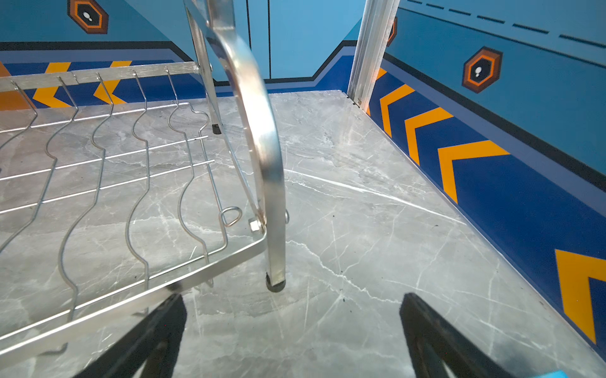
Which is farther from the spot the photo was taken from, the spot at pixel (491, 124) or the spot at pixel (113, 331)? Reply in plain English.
The spot at pixel (491, 124) is the farther one.
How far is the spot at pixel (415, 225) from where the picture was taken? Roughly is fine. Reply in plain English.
I'd estimate 22 cm.
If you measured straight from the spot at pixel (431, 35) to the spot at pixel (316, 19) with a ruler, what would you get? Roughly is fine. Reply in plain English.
I'd say 19 cm.
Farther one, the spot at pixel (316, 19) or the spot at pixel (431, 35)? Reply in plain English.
I think the spot at pixel (316, 19).
